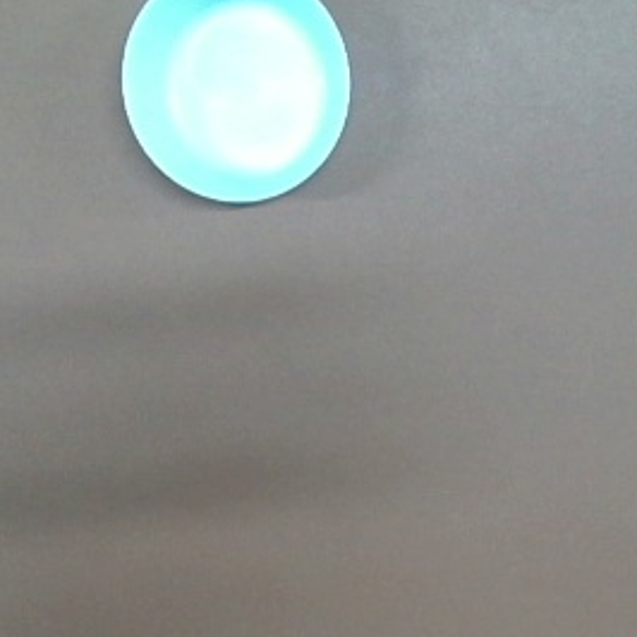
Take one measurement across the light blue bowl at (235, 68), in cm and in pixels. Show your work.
True span ≈ 12.3 cm
Edge pixels: (123, 81), (348, 81)
Span in the image = 348 - 123 = 225 px
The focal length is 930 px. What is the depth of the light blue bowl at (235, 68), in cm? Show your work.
Depth = focal length × true span / span in the image = 930 × 12.3 / 225 = 50.8 cm
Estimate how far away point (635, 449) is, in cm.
57.1
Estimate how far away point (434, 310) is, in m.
0.55
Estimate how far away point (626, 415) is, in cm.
56.6
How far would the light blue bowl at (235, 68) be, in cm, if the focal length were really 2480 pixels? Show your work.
Depth = focal length × true span / span in the image = 2480 × 12.3 / 225 = 135.6 cm
